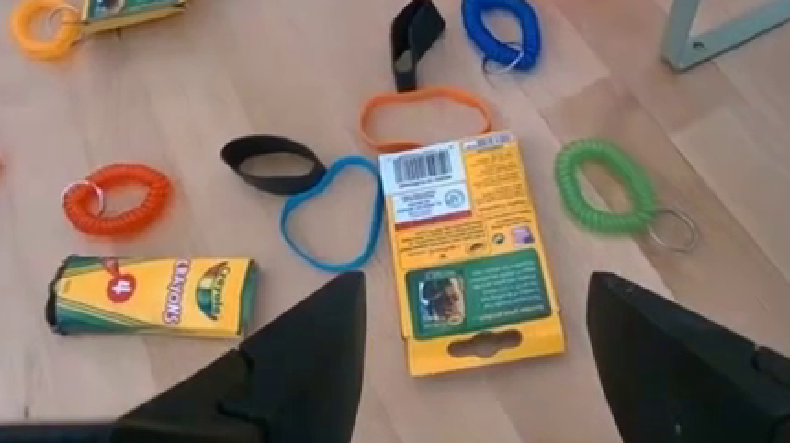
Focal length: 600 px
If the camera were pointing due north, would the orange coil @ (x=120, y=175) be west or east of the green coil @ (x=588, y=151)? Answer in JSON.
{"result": "west"}
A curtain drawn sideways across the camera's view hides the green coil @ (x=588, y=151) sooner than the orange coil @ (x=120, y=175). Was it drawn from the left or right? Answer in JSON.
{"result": "right"}
